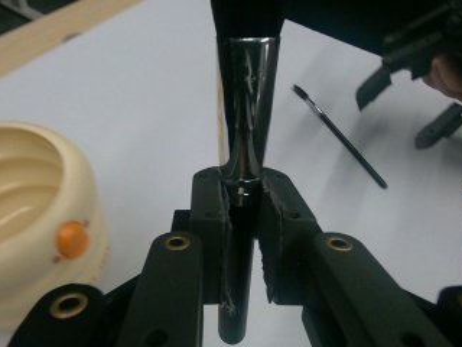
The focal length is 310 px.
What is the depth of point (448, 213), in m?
0.324
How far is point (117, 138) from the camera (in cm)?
31.9
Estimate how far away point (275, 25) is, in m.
0.076
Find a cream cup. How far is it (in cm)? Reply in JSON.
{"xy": [26, 177], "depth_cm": 22.3}
